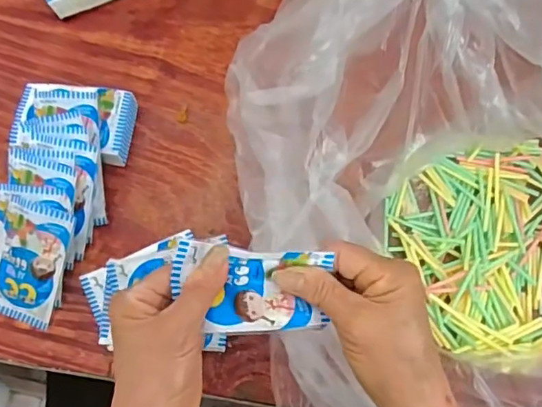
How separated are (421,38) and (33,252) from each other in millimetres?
367

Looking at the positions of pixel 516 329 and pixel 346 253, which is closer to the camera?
pixel 346 253

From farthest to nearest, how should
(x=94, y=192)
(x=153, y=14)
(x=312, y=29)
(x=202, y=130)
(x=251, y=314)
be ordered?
1. (x=153, y=14)
2. (x=202, y=130)
3. (x=94, y=192)
4. (x=312, y=29)
5. (x=251, y=314)

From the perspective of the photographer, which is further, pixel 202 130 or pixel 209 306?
pixel 202 130

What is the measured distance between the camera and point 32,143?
0.475 metres

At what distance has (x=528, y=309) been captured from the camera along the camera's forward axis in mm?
448

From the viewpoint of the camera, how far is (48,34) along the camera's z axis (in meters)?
0.578

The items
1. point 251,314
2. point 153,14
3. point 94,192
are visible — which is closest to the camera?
point 251,314

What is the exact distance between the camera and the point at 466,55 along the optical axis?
1.443ft

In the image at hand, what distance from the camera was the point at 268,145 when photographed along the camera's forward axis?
427mm

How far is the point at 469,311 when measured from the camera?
44.2 centimetres

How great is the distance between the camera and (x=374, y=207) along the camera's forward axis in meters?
0.490

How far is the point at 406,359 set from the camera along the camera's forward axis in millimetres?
292

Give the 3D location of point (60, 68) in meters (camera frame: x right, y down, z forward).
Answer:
(-0.221, -0.140, 0.567)

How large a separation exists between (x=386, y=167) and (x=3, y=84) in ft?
1.311

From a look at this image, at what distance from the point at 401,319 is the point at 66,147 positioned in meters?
0.330

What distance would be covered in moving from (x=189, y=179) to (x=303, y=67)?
16.1 centimetres

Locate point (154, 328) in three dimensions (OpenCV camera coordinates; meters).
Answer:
(-0.071, 0.076, 0.314)

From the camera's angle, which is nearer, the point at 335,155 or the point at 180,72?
the point at 335,155

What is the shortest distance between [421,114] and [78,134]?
0.299 m

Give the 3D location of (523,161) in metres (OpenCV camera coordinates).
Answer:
(0.233, -0.038, 0.494)

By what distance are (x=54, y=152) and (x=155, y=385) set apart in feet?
0.839

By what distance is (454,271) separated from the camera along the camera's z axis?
1.491 ft
